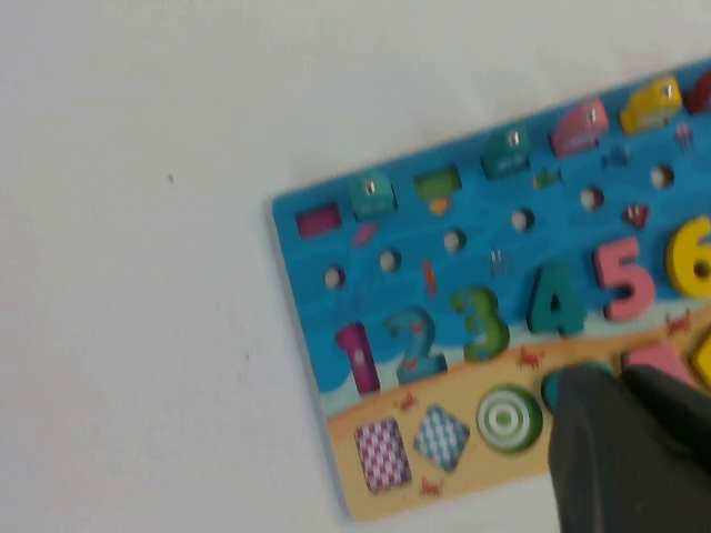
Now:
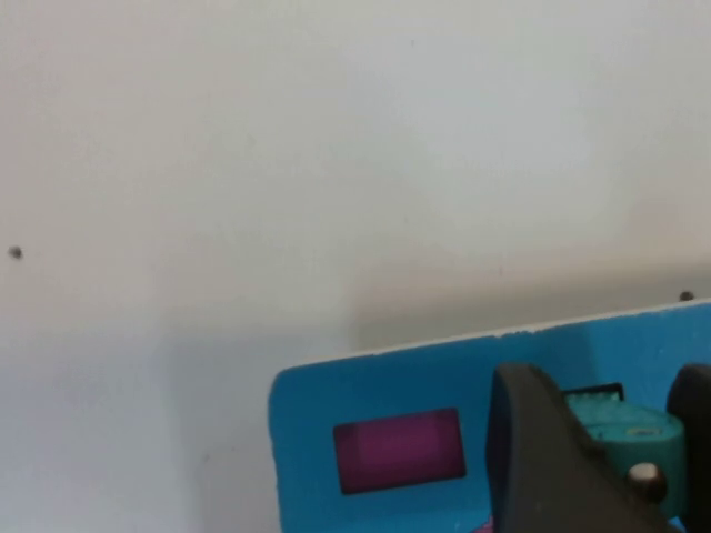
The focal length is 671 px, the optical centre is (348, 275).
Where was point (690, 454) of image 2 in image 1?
on the gripper
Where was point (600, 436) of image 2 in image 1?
on the gripper
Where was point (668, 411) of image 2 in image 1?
on the gripper
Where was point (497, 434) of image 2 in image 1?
on the gripper
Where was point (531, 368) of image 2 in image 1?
on the gripper
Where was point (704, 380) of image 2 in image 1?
on the gripper
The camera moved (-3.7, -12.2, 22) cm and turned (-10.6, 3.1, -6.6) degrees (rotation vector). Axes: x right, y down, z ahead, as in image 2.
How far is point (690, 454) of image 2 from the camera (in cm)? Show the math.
In image 1: it moves with the camera, so can't triangulate
Estimated depth ≈ 10.8 cm
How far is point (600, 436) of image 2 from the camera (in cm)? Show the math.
In image 1: it moves with the camera, so can't triangulate
Estimated depth ≈ 9.7 cm
